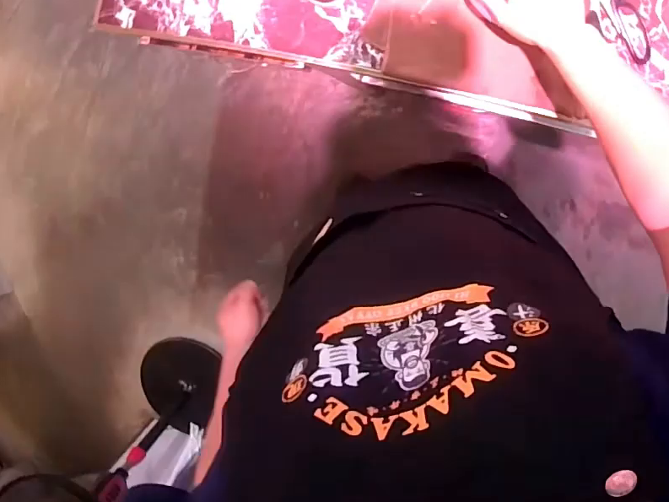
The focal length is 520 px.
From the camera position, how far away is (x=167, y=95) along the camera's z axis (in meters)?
1.513

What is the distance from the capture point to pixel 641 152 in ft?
1.266

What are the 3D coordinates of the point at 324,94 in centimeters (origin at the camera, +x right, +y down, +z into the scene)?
(-3.1, -43.8, 140.9)

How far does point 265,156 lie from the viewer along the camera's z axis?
4.852ft

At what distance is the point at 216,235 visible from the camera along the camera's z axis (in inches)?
62.06

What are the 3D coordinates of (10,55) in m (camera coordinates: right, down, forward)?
(-1.268, -0.688, 1.599)

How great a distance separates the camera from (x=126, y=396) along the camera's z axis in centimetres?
177.4

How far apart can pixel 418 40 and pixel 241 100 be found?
0.953m

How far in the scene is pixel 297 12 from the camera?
0.629m

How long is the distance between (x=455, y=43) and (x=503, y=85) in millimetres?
82

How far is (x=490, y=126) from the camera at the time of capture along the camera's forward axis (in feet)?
4.427

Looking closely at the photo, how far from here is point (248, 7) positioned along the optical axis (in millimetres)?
635

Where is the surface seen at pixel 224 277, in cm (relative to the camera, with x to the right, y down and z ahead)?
(-34.5, 8.9, 160.0)

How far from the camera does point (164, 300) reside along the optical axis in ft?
5.446
